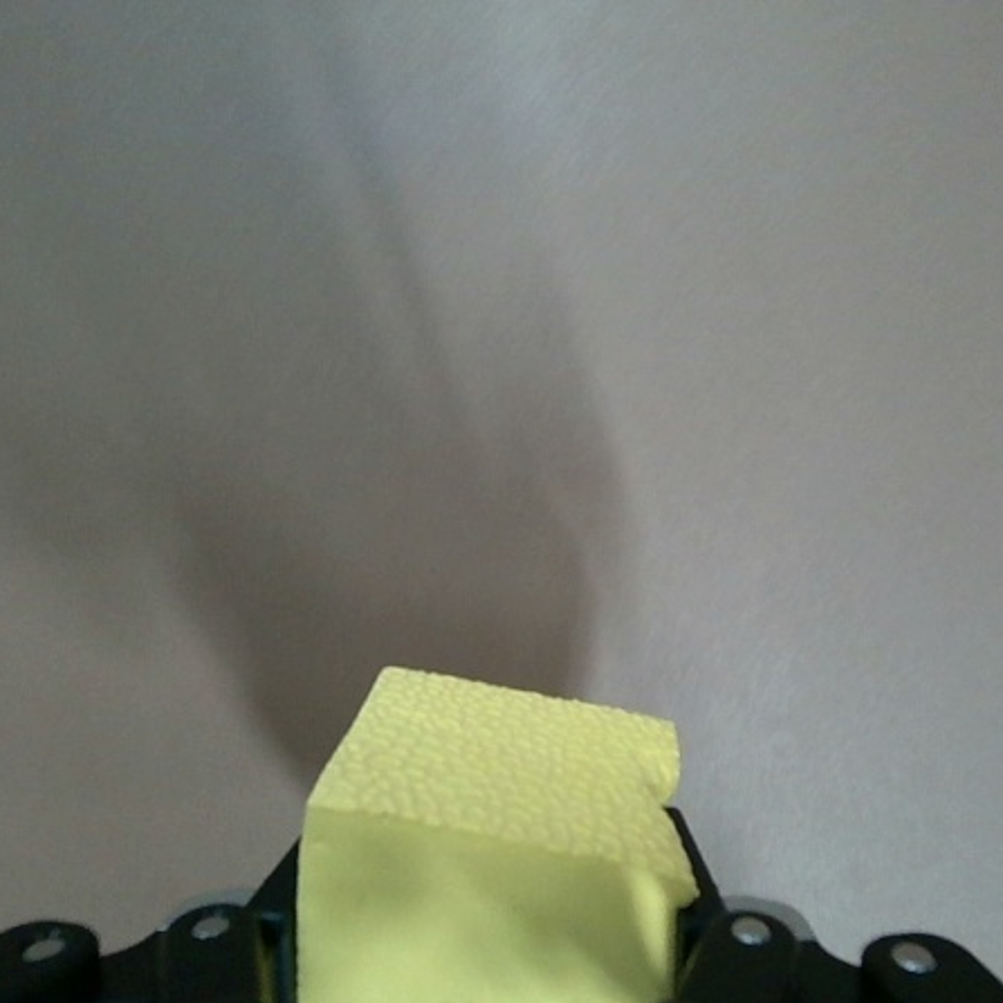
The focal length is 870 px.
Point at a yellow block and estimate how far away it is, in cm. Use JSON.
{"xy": [497, 880], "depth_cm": 11.7}
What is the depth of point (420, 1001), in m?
0.12
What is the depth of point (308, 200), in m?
0.18
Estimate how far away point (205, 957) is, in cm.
10.8
